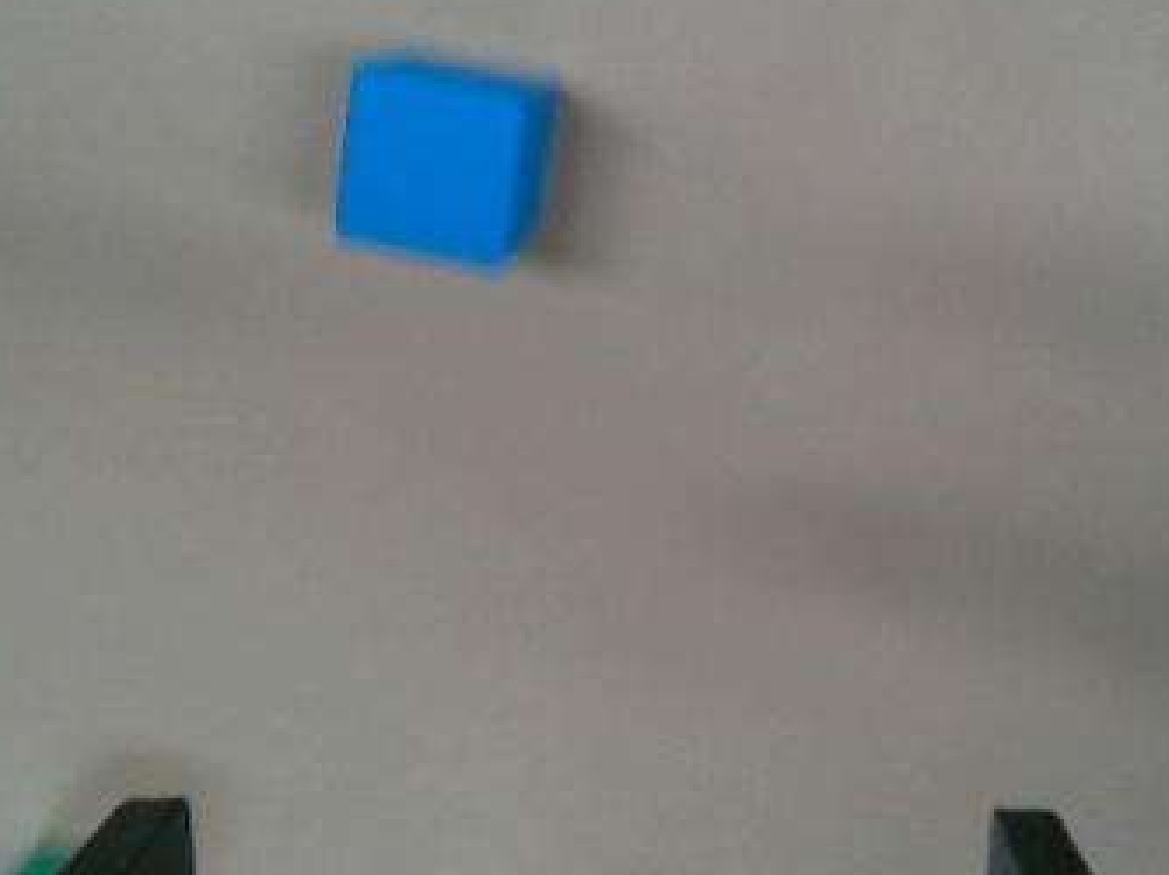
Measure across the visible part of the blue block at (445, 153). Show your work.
Real span ≈ 5.2 cm
Edges: (428, 257), (460, 67)
Span in pixels = √((460 − 428)² + (257 − 67)²) = 193 px
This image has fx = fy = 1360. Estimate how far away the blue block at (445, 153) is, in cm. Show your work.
Distance = focal length × real span ÷ span in pixels = 1360 × 5.2 ÷ 193 = 36.6 cm
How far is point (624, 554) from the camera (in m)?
0.44
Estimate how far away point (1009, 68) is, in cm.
38.7
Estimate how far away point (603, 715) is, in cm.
45.8
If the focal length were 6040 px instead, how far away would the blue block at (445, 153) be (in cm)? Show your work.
Distance = focal length × real span ÷ span in pixels = 6040 × 5.2 ÷ 193 = 162.7 cm
